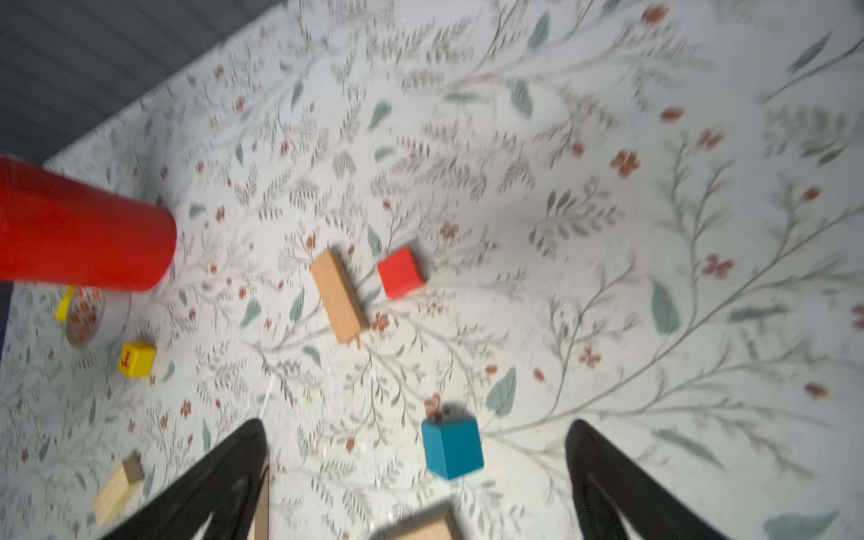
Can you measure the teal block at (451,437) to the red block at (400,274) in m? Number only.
0.113
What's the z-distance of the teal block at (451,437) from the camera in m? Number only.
0.202
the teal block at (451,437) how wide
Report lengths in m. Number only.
0.039
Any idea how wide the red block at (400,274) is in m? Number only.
0.032
